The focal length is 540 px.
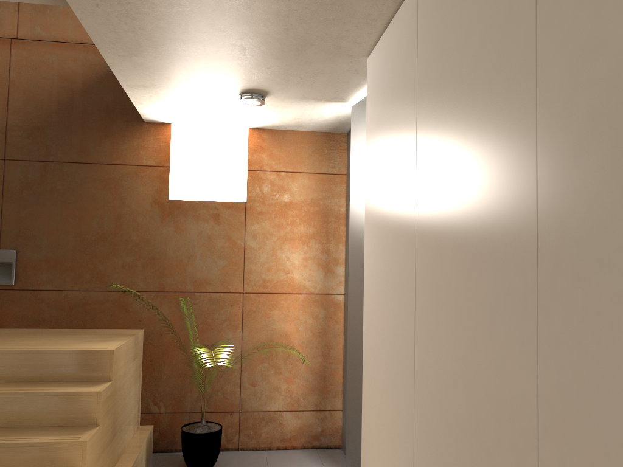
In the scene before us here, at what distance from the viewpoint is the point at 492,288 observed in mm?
1355

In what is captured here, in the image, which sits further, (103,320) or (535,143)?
(103,320)

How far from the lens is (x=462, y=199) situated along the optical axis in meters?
1.56

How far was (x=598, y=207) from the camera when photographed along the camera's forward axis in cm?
96

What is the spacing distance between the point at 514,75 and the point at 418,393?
111 centimetres

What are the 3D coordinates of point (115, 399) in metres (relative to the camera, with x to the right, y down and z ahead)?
(-1.16, 0.99, 3.21)

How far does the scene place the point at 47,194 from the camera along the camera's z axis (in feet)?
13.4

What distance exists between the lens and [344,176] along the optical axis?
14.4ft

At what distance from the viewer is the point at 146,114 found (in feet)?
13.0

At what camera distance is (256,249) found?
4261mm

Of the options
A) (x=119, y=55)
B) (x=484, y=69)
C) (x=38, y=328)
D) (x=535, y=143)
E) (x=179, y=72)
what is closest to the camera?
(x=535, y=143)

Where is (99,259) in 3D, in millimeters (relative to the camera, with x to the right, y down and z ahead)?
(-1610, 201, 4096)

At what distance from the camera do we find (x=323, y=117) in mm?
3955

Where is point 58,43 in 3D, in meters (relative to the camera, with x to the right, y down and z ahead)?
(-1.94, -1.46, 4.15)

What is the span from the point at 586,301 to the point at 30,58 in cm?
434

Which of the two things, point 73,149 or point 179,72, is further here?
point 73,149

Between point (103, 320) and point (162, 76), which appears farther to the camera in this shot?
point (103, 320)

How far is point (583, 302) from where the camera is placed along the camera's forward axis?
3.28ft

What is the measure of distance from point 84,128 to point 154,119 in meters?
0.55

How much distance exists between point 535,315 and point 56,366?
278 centimetres

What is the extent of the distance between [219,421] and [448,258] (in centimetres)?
307

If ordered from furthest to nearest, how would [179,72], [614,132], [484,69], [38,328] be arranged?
[38,328] → [179,72] → [484,69] → [614,132]

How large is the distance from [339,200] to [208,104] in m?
1.30
